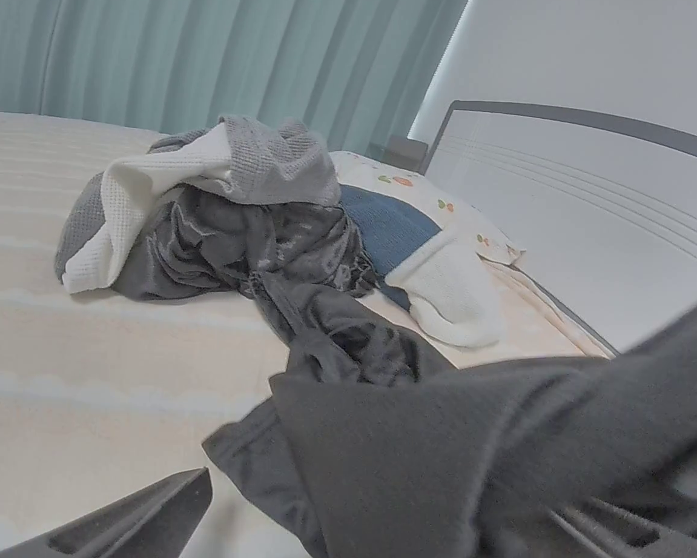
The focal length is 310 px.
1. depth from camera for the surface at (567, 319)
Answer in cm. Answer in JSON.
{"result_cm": 54.6}
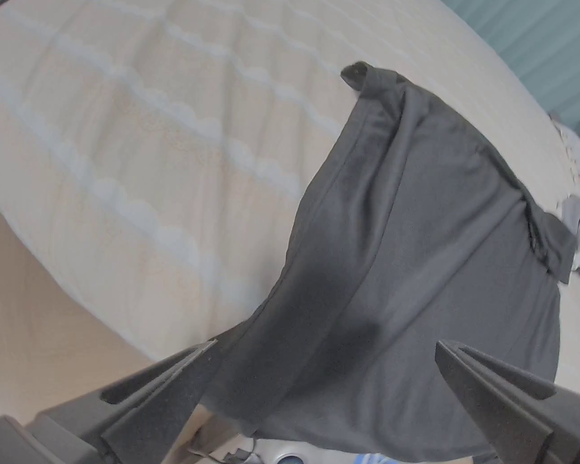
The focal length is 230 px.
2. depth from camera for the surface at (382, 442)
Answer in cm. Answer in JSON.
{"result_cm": 13.5}
